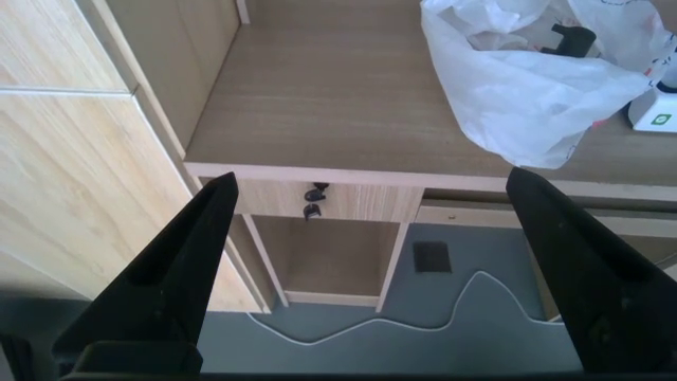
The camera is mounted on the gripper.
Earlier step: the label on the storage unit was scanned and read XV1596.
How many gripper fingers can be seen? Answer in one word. Two
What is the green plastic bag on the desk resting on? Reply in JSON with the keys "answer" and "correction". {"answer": "the wooden desktop", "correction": "The plastic bag is white, not green."}
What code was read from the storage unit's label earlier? The code read from the label was XV1596.
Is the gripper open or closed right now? The gripper is open.
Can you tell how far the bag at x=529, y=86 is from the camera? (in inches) 14.9 inches.
